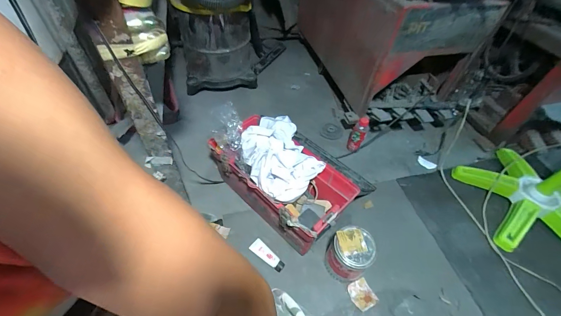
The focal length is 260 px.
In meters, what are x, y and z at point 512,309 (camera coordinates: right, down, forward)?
(0.619, 0.404, 0.701)

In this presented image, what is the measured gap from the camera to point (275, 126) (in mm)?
802

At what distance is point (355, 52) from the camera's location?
0.968m

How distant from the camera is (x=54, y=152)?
5.04 inches

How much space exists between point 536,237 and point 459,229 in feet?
0.705

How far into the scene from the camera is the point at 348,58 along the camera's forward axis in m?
1.033

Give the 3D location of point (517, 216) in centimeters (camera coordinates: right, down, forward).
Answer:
(75.0, 18.4, 83.2)

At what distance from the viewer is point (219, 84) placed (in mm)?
1194

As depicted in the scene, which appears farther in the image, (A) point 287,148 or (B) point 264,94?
(B) point 264,94

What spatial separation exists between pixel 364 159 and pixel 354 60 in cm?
37.6

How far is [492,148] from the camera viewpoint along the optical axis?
1.067 metres

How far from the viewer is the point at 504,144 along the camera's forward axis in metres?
1.052

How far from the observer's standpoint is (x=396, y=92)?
1.061m

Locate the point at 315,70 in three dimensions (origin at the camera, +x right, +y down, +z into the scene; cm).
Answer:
(18.1, -45.1, 136.2)

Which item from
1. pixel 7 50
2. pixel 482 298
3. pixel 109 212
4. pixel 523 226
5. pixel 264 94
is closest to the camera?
pixel 7 50

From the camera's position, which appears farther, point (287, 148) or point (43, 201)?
point (287, 148)

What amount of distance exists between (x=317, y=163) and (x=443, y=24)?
0.540 m

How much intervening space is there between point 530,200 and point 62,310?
45.84 inches

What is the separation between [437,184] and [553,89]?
1.524 feet

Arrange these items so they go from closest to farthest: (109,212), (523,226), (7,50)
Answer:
(7,50) → (109,212) → (523,226)

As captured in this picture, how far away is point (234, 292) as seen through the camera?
7.66 inches

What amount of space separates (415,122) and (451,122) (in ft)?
0.428

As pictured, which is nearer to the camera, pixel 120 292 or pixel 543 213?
pixel 120 292
